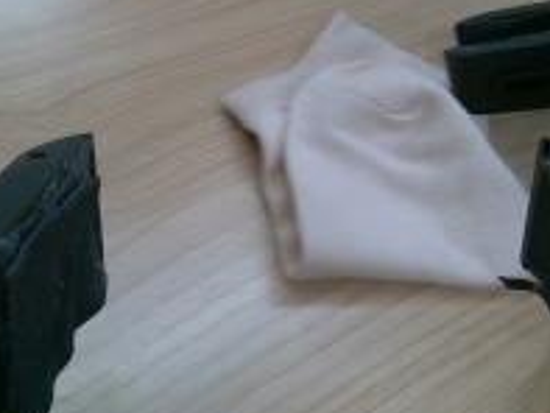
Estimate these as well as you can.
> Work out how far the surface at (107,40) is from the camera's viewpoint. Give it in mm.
202
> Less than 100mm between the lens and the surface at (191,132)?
no
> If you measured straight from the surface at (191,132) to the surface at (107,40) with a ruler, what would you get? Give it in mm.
46
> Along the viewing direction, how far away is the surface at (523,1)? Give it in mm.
281
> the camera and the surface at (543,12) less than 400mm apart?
yes
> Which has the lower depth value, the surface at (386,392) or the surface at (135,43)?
surface at (386,392)
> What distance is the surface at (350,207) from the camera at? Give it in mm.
188
